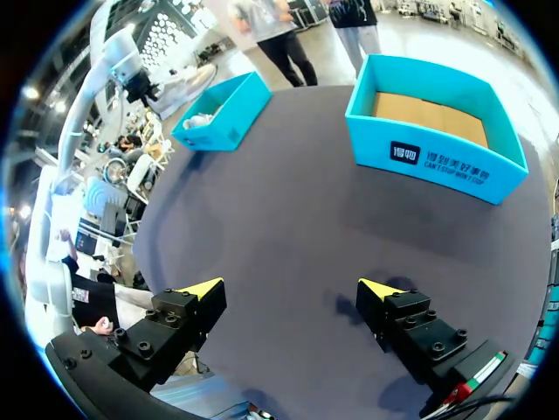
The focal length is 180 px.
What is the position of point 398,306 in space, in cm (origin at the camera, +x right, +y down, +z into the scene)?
(4.5, 3.8, 6.1)

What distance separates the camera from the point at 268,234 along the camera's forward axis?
414 mm

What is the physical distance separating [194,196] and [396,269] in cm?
64.7

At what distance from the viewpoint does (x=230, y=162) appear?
57.1 centimetres

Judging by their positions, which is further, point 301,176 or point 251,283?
point 301,176

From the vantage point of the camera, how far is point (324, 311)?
0.308 m

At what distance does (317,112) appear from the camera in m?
0.493

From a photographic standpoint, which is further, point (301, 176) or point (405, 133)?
point (301, 176)

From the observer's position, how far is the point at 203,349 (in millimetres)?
373

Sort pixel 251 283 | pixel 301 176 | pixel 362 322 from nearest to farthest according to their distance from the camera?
pixel 362 322
pixel 251 283
pixel 301 176

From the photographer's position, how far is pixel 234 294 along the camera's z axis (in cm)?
39.6

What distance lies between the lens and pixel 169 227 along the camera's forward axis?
2.012 feet

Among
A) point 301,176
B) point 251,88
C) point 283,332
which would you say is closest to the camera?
point 283,332

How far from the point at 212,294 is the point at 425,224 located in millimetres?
356

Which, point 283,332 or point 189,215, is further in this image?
point 189,215

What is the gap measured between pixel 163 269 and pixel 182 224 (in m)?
0.198

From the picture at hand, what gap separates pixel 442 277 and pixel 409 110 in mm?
417

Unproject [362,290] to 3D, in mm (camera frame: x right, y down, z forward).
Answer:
(43, 46, 101)

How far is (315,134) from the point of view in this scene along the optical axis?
464 mm

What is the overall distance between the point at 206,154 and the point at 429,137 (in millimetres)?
737

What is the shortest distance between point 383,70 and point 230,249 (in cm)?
64.3

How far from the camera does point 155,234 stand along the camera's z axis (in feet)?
2.162

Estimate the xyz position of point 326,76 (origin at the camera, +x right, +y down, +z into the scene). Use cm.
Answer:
(44.0, -177.7, 184.1)
